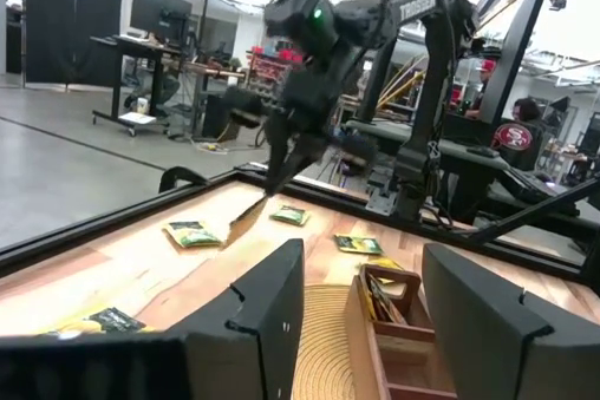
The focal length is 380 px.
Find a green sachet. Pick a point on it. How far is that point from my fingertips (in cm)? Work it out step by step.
Where the fingertips would meet: at (369, 257), depth ≈ 11.0 cm
Green sachet: at (289, 215), depth ≈ 65.0 cm
Ahead = object depth − fingertip depth = 65.0 − 11.0 = 54.0 cm
Right of the fingertips ≈ -8.5 cm
Down from the fingertips ≈ 2.2 cm
Straight-line distance = √(ahead² + right² + down²) = √(54.0² + (-8.5)² + 2.2²) = 54.7 cm
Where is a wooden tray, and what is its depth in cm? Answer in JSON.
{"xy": [399, 371], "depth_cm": 34.8}
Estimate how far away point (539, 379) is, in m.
0.06
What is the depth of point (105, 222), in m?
0.47
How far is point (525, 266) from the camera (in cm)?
69.1
